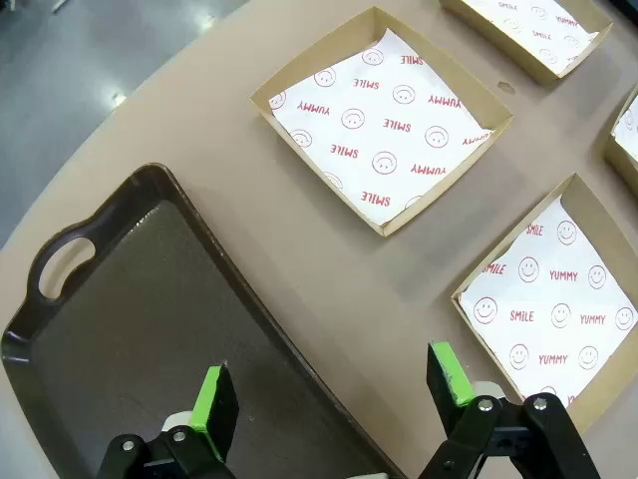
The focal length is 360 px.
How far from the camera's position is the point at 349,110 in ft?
0.863

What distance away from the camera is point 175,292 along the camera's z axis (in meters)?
0.257

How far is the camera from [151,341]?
25.4cm

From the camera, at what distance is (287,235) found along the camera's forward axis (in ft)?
0.839

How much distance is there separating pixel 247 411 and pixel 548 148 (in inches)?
11.96

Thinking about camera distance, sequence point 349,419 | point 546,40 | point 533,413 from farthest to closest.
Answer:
point 546,40
point 349,419
point 533,413

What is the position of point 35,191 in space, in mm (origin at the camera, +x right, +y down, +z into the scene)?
(-1030, -195, 1016)

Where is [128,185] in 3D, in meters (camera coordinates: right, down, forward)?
(-0.155, -0.048, 0.263)

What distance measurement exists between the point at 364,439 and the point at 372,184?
176 millimetres

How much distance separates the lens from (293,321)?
0.246 m

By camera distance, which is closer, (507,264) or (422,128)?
(507,264)

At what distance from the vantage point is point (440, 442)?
218 millimetres

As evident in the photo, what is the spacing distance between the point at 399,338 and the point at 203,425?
0.168 metres

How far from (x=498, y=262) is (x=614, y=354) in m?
0.133

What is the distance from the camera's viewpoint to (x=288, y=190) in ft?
0.855

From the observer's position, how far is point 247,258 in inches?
10.12

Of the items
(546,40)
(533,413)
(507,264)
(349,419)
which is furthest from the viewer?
(546,40)

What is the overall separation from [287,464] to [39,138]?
1461 millimetres

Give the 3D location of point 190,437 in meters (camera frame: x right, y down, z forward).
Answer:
(-0.035, 0.053, 0.085)

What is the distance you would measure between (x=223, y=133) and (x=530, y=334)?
0.280 m

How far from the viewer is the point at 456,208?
24.2 cm

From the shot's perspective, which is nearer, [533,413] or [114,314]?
[533,413]

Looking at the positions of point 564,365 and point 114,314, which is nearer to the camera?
point 564,365
